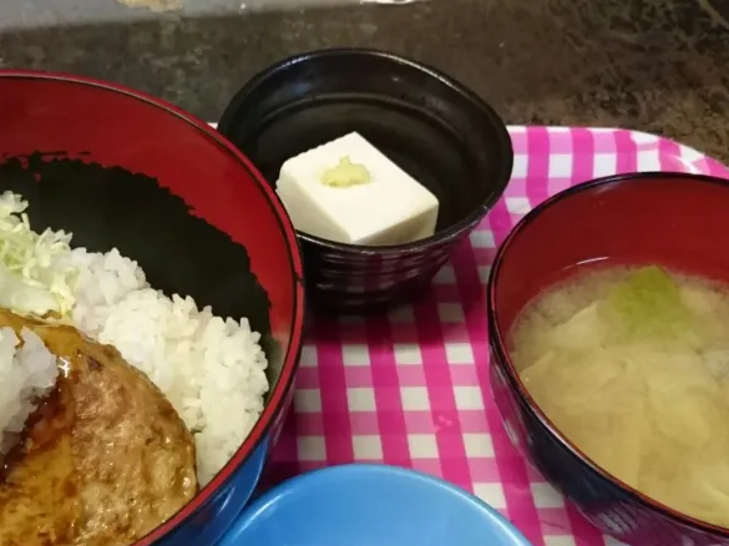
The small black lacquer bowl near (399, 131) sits 17.3 in from the camera.
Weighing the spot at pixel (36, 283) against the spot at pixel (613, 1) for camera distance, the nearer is the spot at pixel (36, 283).
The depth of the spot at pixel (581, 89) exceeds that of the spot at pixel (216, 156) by 6.7 in.
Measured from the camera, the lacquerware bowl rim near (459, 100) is 16.7 in away.
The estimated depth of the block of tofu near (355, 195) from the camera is 15.8 in.
